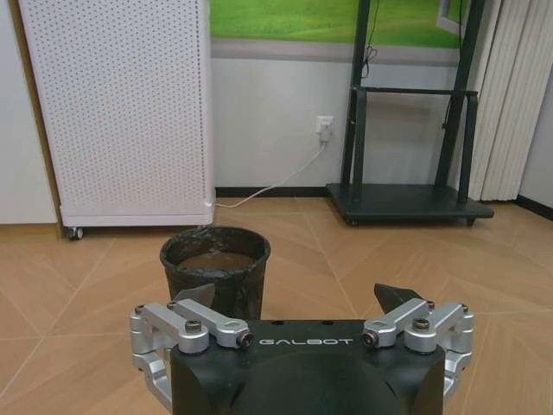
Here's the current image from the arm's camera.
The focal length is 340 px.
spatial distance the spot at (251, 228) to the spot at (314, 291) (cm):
50.7
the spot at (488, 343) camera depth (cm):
87.3
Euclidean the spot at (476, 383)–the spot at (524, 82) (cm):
153.3
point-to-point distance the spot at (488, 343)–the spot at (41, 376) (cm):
106.0
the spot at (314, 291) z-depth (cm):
106.0
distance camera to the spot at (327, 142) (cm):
178.4
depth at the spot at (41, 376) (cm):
72.2
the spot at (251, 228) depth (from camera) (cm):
147.6
